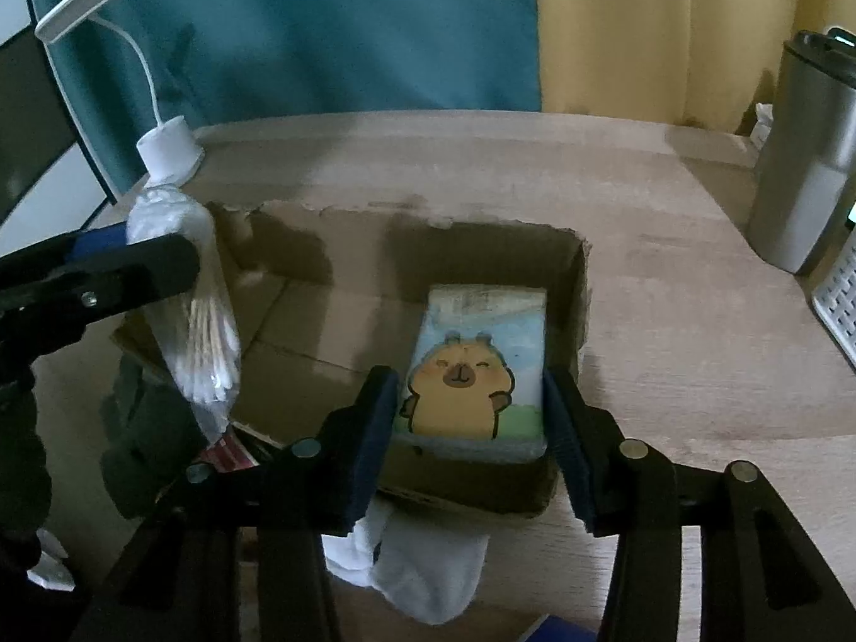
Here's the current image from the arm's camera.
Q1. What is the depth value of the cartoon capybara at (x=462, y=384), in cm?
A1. 12 cm

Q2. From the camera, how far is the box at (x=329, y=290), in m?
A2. 0.25 m

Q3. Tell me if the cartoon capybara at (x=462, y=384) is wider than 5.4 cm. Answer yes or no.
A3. no

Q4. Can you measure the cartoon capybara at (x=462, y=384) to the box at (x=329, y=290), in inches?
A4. 7 in

